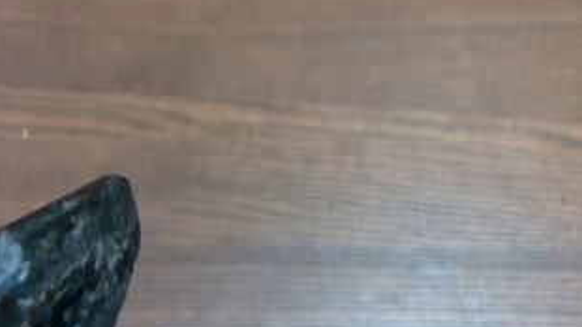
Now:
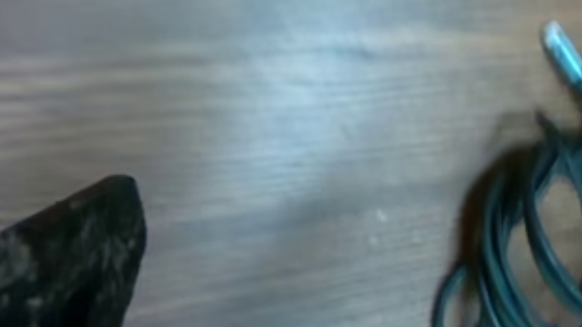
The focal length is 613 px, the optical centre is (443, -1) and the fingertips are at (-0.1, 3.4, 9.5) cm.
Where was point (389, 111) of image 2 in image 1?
out of view
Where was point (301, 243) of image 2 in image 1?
[533, 290]
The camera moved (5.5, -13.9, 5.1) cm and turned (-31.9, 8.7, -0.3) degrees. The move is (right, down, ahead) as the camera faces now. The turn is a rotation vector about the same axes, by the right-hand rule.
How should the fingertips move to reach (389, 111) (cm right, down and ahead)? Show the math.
Match in image 1: out of view, so can't triangulate
Depth by eye ≈ 28.3 cm
Right of the camera = (x − centre x) × depth / focal length = (389 − 443) × 28.3 / 613 = -2.5 cm
Down from the camera = (y − centre y) × depth / focal length = (111 − (-1)) × 28.3 / 613 = 5.2 cm
Offset = (right, down, depth) − fingertips = (-2.5, 5.2, 28.3) − (-0.1, 3.4, 9.5) = (-2.4, 1.8, 18.8) cm
Between the fingers? no
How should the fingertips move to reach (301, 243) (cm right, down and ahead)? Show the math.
Match in image 1: (533, 290)
Lens distortion: small
Corrected for the turn = (533, 290) rotated by (31.9, -8.7, 0.3) degrees = (433, -72)
Shift in y = -72 − 243 = -315 px
Pixels from centre = -72 − (-1) = -71 px
Depth = (focal length × move down − pixels from centre × move ahead) / shift = (613 × (-13.9) − (-71) × 5.1) / (-315) = (-8520.7 − (-362.1)) / (-315) = -8158.6 / (-315) = 25.9 cm
Right of the camera = (x − centre x) × depth / focal length = (301 − 443) × 25.9 / 613 = -6.0 cm
Down from the camera = (y − centre y) × depth / focal length = (243 − (-1)) × 25.9 / 613 = 10.3 cm
Offset = (right, down, depth) − fingertips = (-6.0, 10.3, 25.9) − (-0.1, 3.4, 9.5) = (-5.9, 6.9, 16.4) cm
Between the fingers? no
